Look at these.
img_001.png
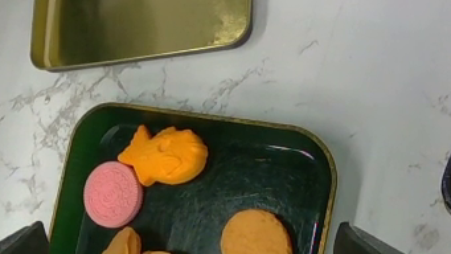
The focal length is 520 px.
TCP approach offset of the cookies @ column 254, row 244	79 mm.
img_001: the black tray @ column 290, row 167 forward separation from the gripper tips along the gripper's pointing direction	117 mm.
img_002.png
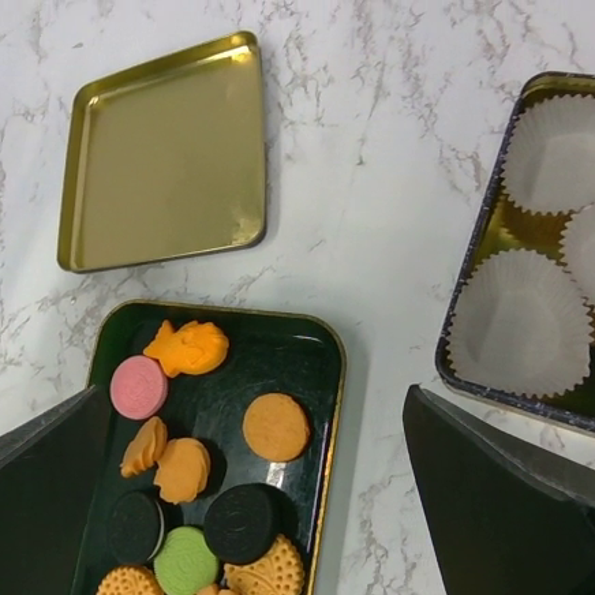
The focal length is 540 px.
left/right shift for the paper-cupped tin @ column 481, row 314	121 mm to the right.
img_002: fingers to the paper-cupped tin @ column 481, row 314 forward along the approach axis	108 mm.
